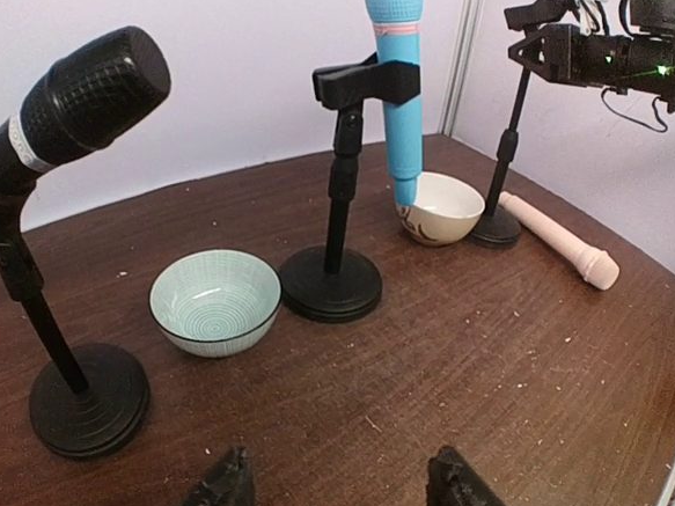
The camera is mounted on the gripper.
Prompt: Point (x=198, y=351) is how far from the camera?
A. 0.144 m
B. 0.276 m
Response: B

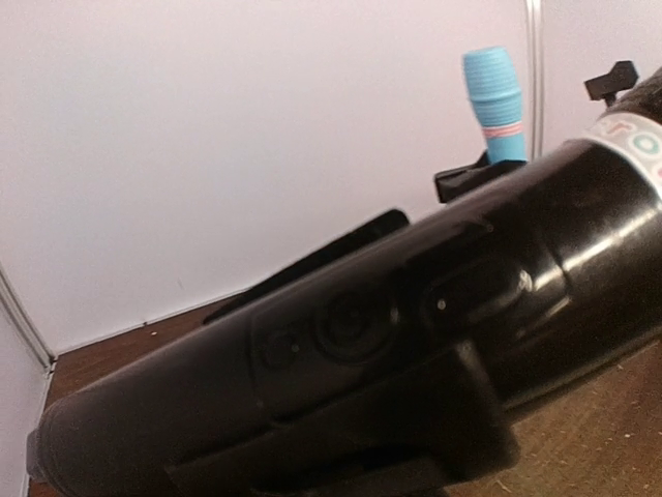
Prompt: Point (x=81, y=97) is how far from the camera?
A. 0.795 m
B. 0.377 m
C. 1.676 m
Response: B

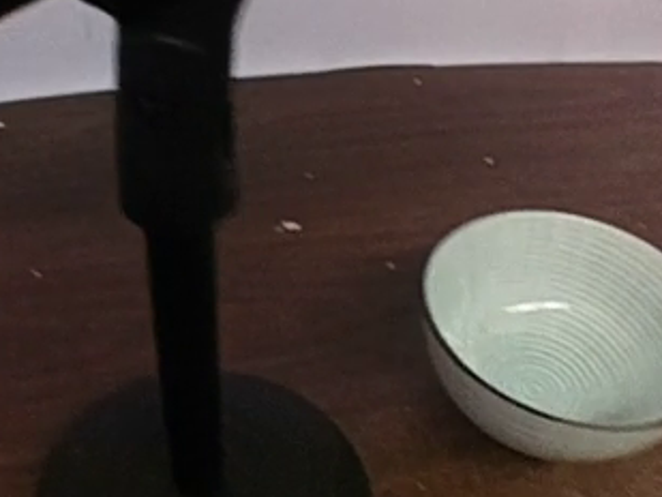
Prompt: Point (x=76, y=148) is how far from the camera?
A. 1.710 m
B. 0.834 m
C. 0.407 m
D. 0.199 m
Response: C

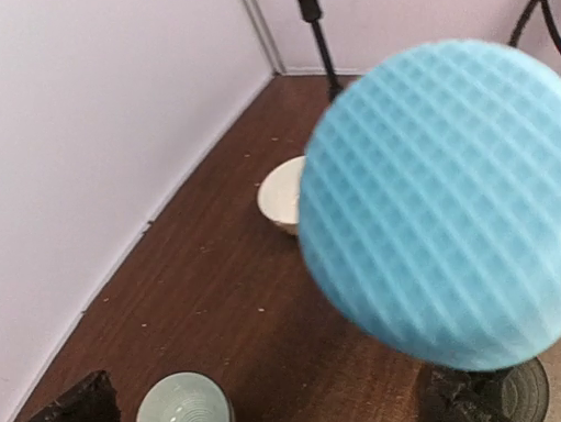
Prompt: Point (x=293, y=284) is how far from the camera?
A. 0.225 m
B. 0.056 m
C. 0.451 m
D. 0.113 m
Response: C

